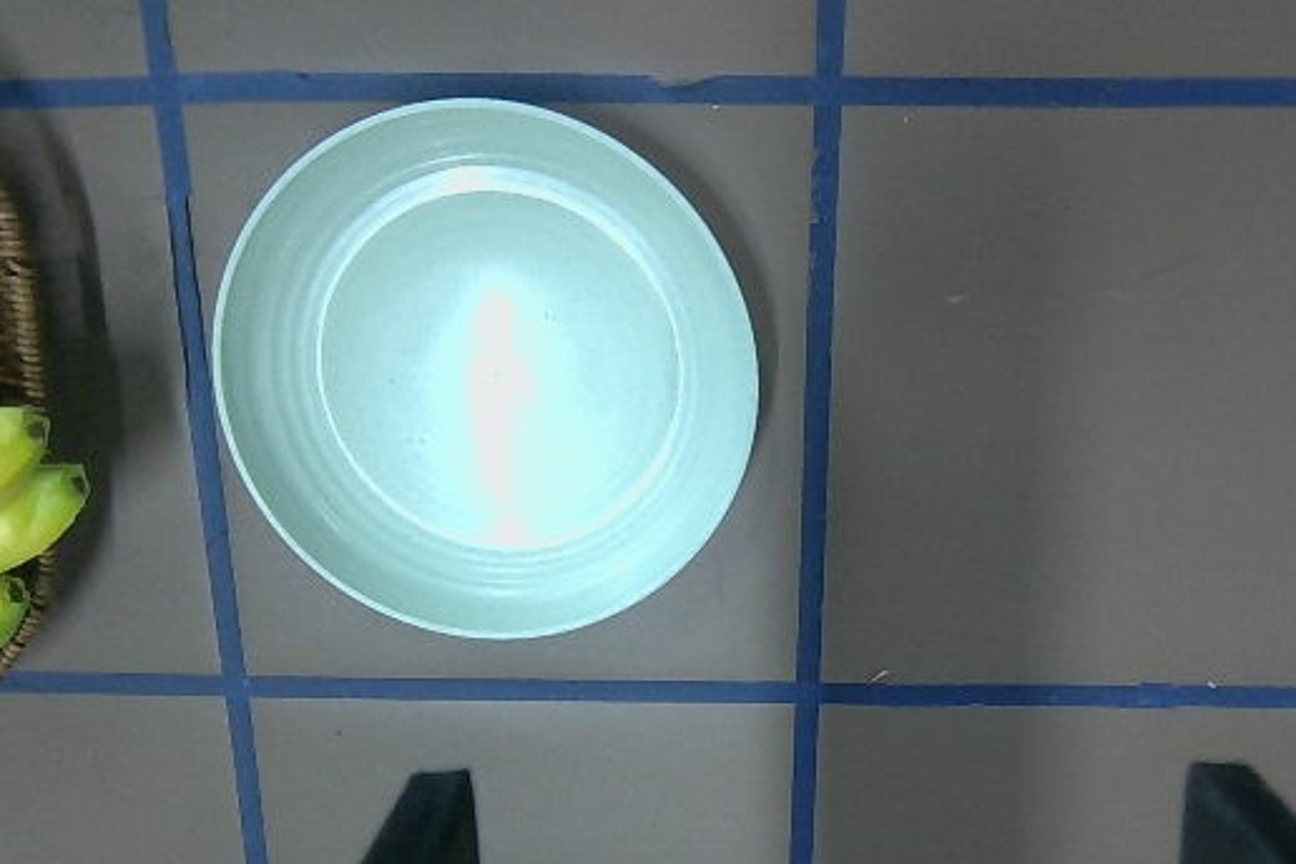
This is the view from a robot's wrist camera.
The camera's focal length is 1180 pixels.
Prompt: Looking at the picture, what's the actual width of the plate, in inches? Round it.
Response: For the plate, the width is 8 inches.

